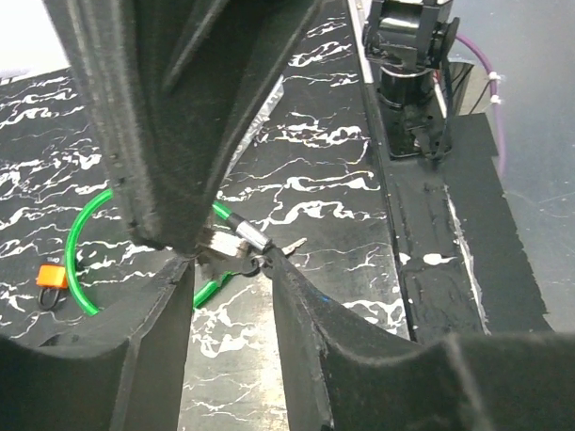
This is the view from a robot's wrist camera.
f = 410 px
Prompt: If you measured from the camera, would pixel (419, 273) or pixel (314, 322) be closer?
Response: pixel (314, 322)

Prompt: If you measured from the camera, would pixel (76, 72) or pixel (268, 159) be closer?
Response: pixel (76, 72)

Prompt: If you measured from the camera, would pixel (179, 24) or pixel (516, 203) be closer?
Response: pixel (179, 24)

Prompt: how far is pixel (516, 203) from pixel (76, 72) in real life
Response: 18.5 inches

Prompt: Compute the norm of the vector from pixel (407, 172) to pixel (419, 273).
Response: 4.9 inches

